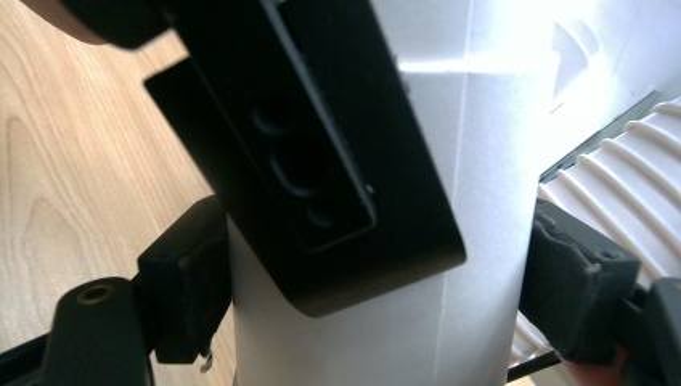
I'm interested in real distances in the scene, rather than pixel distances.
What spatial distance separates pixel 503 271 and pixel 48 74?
293 mm

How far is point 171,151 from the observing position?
265 mm

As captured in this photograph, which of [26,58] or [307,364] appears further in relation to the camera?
[26,58]

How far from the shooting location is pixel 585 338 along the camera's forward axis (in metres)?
0.065

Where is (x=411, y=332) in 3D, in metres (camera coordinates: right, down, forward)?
(0.013, 0.025, 0.062)

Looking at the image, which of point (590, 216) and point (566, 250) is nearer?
point (566, 250)

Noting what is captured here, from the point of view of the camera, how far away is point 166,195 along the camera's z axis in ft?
0.758

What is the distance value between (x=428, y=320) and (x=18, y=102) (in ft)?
0.833

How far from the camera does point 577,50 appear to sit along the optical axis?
203mm

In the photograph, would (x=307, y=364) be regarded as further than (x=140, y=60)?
No

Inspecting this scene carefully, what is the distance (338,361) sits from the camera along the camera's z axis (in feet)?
0.209

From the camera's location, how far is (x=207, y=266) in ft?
0.230

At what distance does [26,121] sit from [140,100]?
95 mm

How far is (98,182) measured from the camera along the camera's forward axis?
201mm

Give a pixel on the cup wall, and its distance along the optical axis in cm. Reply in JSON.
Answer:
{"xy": [482, 200], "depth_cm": 5.7}

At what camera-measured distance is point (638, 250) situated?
0.552 ft

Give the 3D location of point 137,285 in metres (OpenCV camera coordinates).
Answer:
(-0.038, 0.018, 0.066)

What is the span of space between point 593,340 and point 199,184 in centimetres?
25.3
